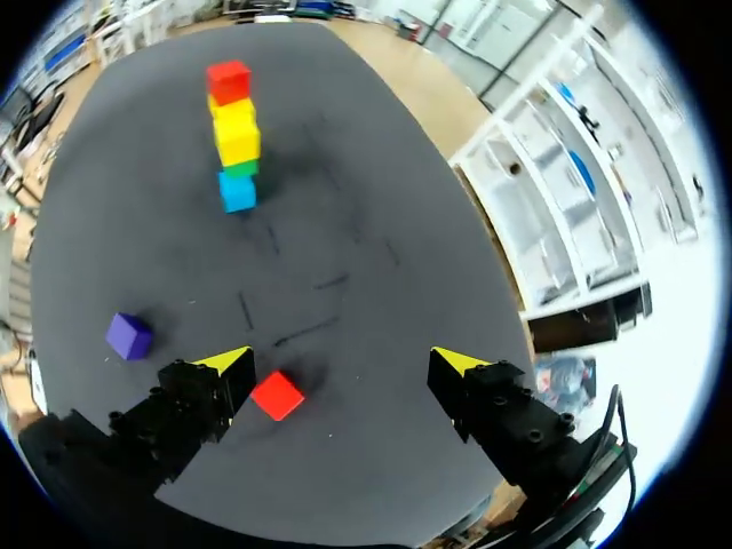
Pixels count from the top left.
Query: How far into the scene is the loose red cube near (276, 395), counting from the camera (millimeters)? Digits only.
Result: 158
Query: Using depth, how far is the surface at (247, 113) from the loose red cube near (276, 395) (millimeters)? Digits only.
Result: 224
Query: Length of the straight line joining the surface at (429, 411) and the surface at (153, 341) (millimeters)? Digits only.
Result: 288
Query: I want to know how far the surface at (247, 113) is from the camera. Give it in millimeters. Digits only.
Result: 156
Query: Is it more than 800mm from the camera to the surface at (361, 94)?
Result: no
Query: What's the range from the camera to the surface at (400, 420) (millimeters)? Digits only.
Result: 210
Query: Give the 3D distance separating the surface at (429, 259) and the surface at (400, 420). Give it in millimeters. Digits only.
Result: 186
